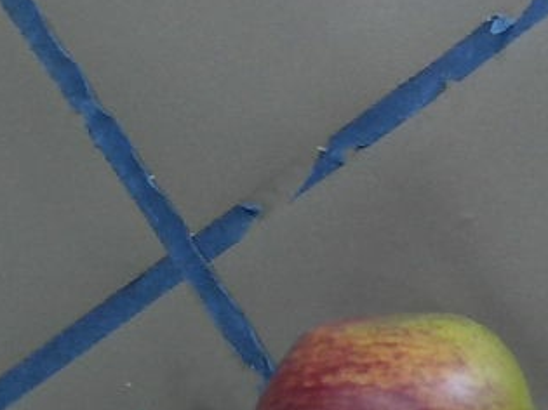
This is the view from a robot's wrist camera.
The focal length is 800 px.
The depth of point (138,178) is 27.5 centimetres.
The depth of point (441,256) is 24.6 centimetres.
The depth of point (44,296) is 28.1 centimetres.
The depth of point (486,160) is 24.4 centimetres.
The depth of point (127,233) is 27.4 centimetres.
The depth of point (240,193) is 26.5 centimetres.
In this image, the depth of point (359,212) is roughly 25.4 centimetres.
distance from point (240,193) to point (359,212) is roughly 4.0 centimetres
